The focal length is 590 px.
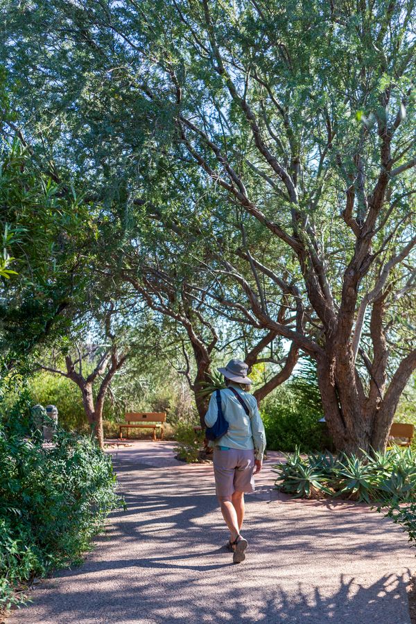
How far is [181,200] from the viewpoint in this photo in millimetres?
9062

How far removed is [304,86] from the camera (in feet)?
25.0

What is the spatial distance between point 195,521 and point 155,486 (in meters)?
3.05

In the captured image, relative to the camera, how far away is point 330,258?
11773 millimetres

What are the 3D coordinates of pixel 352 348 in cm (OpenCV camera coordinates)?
(247, 62, 1009)

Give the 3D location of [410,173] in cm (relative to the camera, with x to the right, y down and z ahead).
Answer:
(351, -240, 1022)

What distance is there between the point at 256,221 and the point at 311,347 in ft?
7.84

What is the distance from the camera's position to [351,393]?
32.9 feet

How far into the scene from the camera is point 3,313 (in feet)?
20.2

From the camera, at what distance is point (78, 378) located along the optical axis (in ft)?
50.1

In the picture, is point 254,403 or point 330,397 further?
point 330,397

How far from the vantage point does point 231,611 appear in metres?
4.23

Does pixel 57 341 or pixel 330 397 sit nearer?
pixel 57 341

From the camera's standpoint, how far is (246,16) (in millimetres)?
8945

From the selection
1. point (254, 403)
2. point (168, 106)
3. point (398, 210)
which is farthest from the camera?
point (398, 210)

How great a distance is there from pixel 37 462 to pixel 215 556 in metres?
1.94

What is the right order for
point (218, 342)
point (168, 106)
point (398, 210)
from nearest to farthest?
1. point (168, 106)
2. point (398, 210)
3. point (218, 342)

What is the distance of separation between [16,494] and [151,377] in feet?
57.2

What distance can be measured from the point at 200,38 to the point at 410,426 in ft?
33.8

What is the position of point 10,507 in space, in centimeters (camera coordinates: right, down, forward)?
(-159, 157, 474)

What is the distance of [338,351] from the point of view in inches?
388

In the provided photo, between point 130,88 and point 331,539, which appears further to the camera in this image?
point 130,88

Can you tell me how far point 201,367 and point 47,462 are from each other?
8.99m
